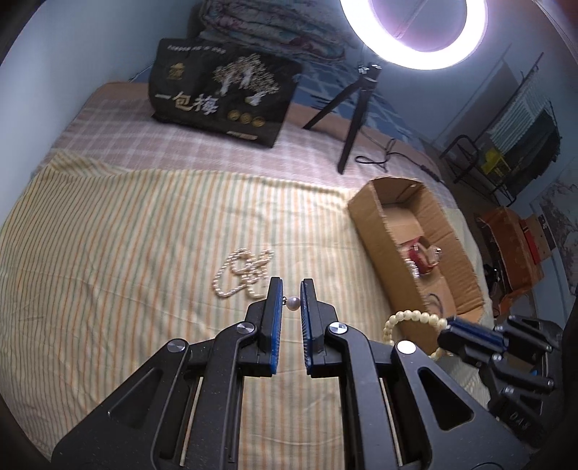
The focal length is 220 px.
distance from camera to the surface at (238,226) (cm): 25
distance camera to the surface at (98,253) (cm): 17
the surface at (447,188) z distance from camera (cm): 55
